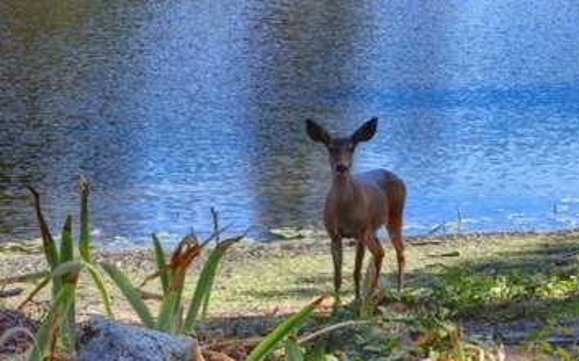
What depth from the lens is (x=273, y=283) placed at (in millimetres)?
11850

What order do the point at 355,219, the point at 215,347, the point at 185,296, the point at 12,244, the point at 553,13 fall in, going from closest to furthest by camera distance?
the point at 215,347 < the point at 355,219 < the point at 185,296 < the point at 12,244 < the point at 553,13

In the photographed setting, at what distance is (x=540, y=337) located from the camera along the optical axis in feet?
23.4

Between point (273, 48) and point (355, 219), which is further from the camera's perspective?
point (273, 48)

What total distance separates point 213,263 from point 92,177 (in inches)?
490

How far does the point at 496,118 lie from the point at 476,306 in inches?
481

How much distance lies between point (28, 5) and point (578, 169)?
16438mm

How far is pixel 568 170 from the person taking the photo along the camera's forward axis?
1838cm

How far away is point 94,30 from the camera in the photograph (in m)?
28.9

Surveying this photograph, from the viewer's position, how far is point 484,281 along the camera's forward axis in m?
10.4

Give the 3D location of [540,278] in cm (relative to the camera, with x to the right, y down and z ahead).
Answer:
(173, 68, 1066)

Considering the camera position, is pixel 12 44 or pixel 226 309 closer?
pixel 226 309

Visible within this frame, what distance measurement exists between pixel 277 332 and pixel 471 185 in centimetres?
1250

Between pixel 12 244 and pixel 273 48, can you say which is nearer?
pixel 12 244

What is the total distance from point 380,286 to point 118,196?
300 inches

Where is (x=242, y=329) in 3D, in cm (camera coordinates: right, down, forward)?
(-25, 80, 846)

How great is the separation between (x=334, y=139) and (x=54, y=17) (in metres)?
22.5

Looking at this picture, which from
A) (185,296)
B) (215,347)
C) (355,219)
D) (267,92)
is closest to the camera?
(215,347)

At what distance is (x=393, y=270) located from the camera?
40.1 ft

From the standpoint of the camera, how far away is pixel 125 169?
18456 millimetres

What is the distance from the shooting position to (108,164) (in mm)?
18691

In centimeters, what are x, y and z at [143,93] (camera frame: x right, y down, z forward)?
(-215, -128, 2302)

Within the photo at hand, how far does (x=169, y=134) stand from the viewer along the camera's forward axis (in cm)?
2026
